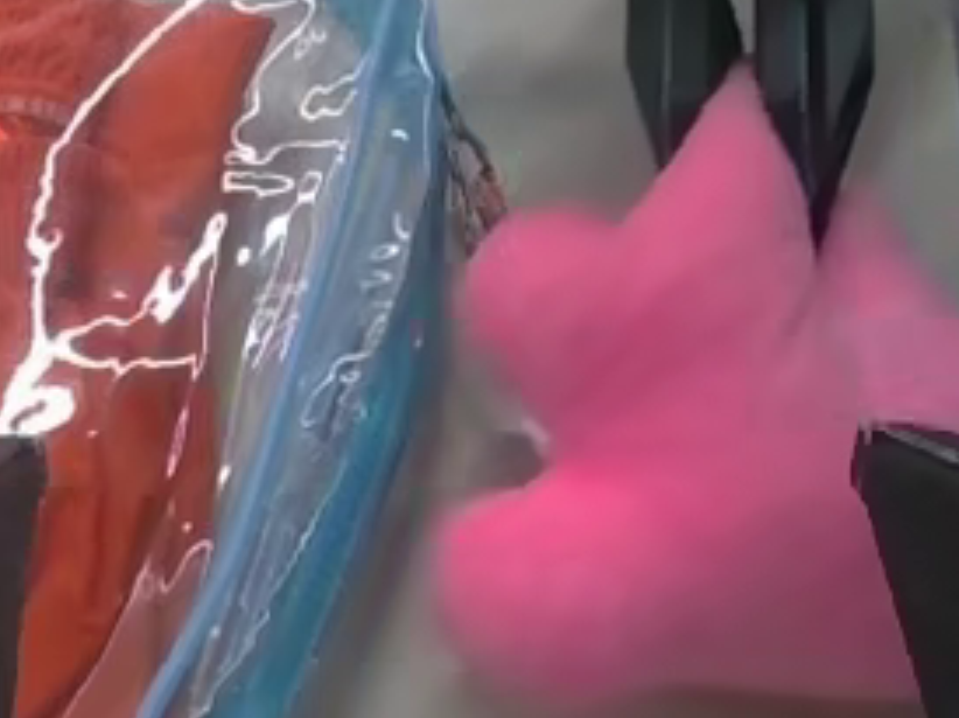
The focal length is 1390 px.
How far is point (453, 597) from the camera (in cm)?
20.3
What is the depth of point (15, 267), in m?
0.23
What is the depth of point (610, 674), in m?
0.19
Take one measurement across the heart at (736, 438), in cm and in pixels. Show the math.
Actual size ≈ 9.2 cm
Endpoints: (471, 656), (929, 282)
Size in pixels = √((929 − 471)² + (656 − 282)²) = 591 px
